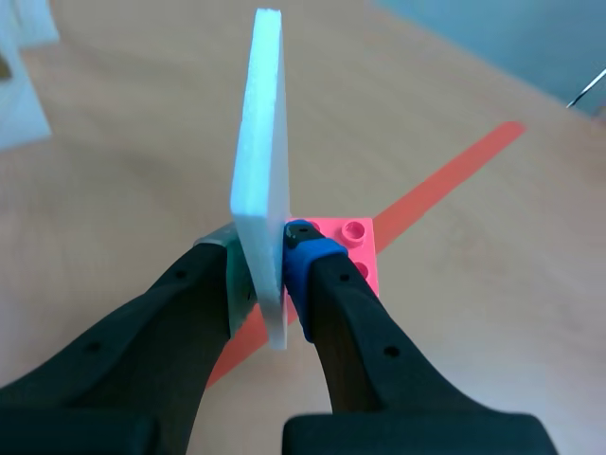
For this image, determine the depth of pixel (233, 420).
A. 43.2 centimetres
B. 27.1 centimetres
C. 68.7 centimetres
D. 17.0 centimetres
D
Which sits further from the lens, the leaf card near (262, 161) or the pink studded brick near (359, 248)?
A. the pink studded brick
B. the leaf card
A
distance the leaf card near (262, 161) and the pink studded brick near (359, 248)
A. 7.4 centimetres
B. 16.3 centimetres
A
Identify whichever of pixel (301, 262) and pixel (198, 97) lies farther from the camera.
A. pixel (301, 262)
B. pixel (198, 97)
B
Can you tell if pixel (571, 126) is more than 20 centimetres away from the camera?
A. Yes
B. No
A
Depth to pixel (524, 183), please.
A. 32.1 centimetres
B. 58.1 centimetres
A
Distance of pixel (571, 126) relative to pixel (233, 420)?
A. 44.1 centimetres
B. 79.7 centimetres
A
Estimate the camera's range to pixel (454, 333).
A. 7.4 centimetres
B. 12.7 centimetres
C. 21.7 centimetres
D. 4.3 centimetres
C
